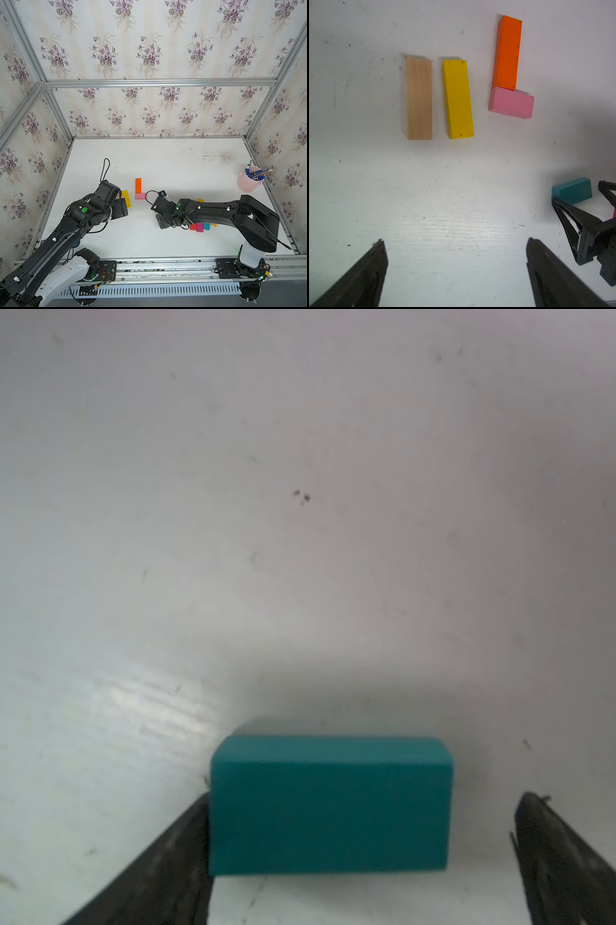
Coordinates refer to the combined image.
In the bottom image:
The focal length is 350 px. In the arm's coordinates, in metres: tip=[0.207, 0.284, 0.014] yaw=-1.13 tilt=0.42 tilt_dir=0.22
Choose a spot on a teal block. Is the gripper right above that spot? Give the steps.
Teal block: at (330, 801)
Going straight down, the gripper lands at: (377, 815)
Gap right in the image ≈ -0.012 m
Gap up in the image ≈ 0.009 m
Image right, in the arm's axes = (cos(yaw), sin(yaw)) = (cos(-1.13), sin(-1.13)) = (0.427, -0.904)
Image up, in the arm's axes = (-sin(yaw), cos(yaw)) = (0.904, 0.427)
Move = gap right × image right + gap up × image up = -0.012 × (0.427, -0.904) + 0.009 × (0.904, 0.427) = (0.003, 0.015) m
Target = tip + move = (0.207, 0.284) + (0.003, 0.015) = (0.210, 0.299) m
Length of the move = √(0.003² + 0.015²) = 0.015 m
Lined up (within 0.02 m)? 0.015 < 0.02, so yes
